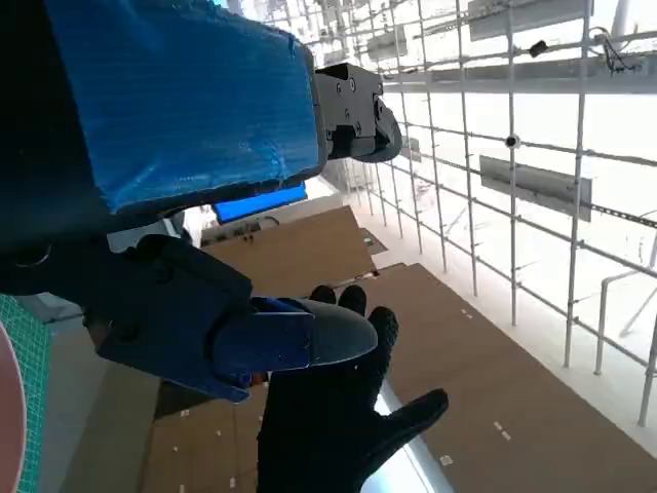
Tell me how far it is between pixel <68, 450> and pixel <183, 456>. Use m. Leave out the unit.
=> 0.82
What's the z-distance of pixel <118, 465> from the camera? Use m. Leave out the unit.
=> 2.19
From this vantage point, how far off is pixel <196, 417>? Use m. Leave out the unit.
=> 2.74
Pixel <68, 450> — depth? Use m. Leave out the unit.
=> 1.79
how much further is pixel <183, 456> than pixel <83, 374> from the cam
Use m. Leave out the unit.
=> 0.35
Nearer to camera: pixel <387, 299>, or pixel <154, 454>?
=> pixel <154, 454>
